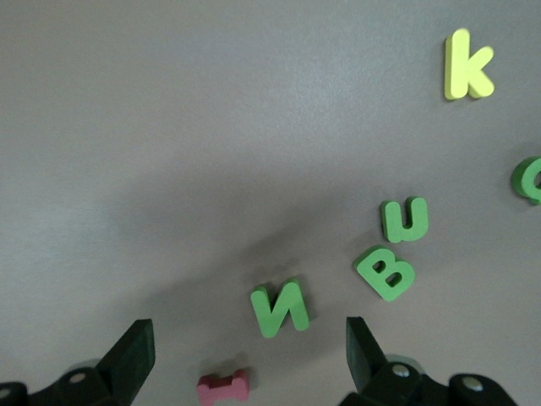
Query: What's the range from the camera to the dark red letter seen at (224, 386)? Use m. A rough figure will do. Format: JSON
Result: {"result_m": 0.20}
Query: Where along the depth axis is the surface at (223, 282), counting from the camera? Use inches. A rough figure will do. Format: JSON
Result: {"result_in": 8}
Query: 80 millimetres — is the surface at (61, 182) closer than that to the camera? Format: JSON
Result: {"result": false}
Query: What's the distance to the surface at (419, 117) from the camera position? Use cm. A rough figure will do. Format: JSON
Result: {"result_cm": 18}
